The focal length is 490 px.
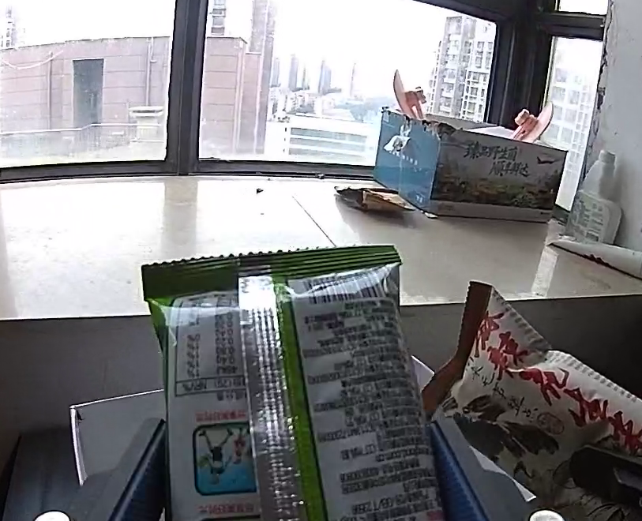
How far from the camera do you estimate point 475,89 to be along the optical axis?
107.8cm

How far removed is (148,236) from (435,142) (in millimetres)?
486

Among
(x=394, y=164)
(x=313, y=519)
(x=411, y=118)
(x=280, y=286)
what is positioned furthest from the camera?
(x=394, y=164)

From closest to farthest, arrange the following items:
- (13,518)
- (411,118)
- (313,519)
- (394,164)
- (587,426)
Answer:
(313,519), (587,426), (13,518), (411,118), (394,164)

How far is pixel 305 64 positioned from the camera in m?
0.95

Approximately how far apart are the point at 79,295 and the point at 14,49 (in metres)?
0.65

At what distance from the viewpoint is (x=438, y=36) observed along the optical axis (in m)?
1.00

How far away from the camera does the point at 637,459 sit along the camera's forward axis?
0.14m

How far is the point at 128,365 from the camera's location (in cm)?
42.8

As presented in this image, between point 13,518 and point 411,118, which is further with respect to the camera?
point 411,118

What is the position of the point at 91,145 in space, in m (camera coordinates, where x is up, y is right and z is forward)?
(0.239, -0.456, 0.881)

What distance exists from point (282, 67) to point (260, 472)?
0.95 m

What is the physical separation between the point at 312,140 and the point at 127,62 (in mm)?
418

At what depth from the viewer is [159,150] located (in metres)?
0.93

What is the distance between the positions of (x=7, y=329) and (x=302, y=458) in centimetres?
40.3

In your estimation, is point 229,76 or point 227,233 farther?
point 229,76

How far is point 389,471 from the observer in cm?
9.4

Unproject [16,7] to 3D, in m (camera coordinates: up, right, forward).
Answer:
(0.505, -0.575, 0.708)

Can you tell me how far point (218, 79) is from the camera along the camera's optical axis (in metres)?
0.91

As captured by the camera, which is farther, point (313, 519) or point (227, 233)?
point (227, 233)

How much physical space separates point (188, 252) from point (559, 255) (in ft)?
1.92

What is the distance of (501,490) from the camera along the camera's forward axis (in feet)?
0.27

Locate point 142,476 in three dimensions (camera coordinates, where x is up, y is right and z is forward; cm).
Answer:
(-4.3, -3.6, 8.6)
